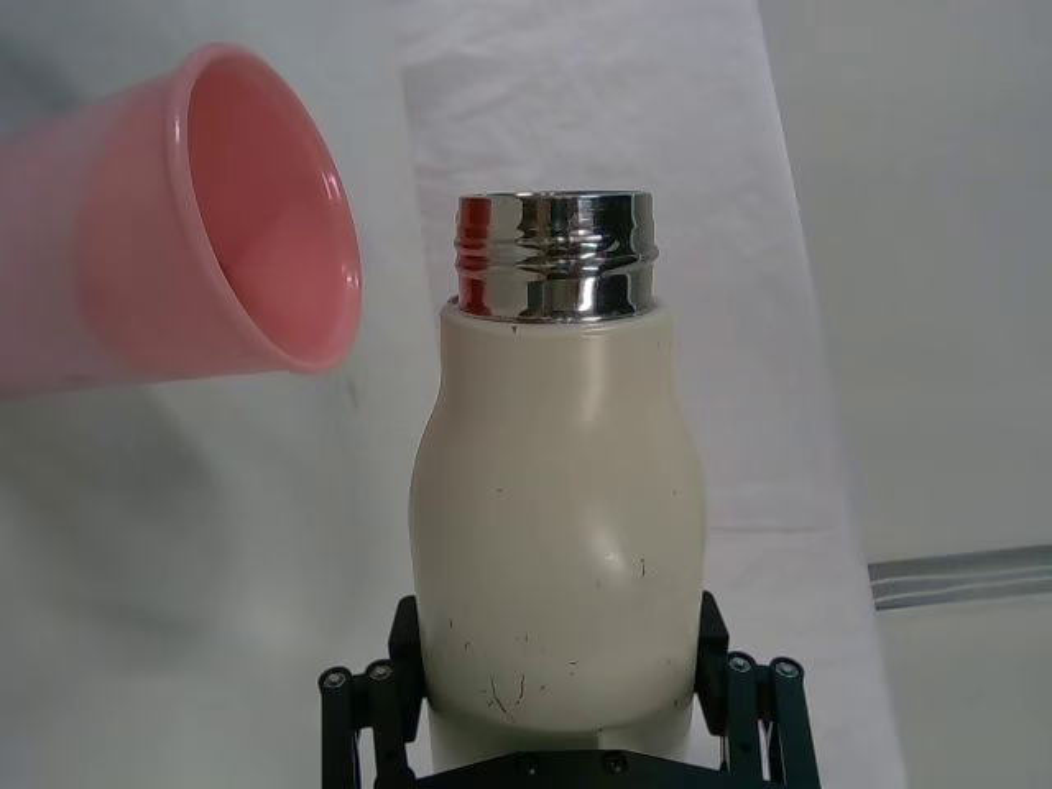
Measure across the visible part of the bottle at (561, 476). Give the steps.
Actual span: about 6.0 cm
Endpoints: (413, 484), (699, 469)
Apparent span = sqrt((699 - 413)^2 + (484 - 469)^2) = 286 px
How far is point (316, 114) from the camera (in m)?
0.357
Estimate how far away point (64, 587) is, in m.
0.163
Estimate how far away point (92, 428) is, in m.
0.179
